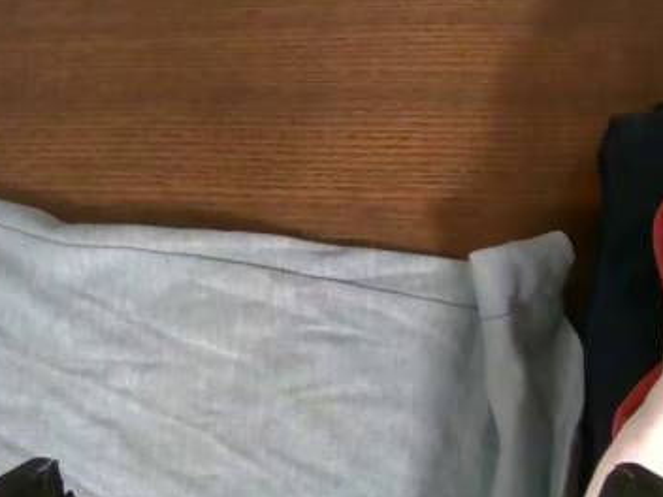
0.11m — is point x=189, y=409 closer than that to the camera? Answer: no
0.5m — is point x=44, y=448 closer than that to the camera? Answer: yes
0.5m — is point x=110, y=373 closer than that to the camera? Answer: yes
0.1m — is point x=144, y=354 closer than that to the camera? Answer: no
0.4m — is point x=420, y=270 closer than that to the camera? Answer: yes
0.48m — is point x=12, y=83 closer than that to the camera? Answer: yes
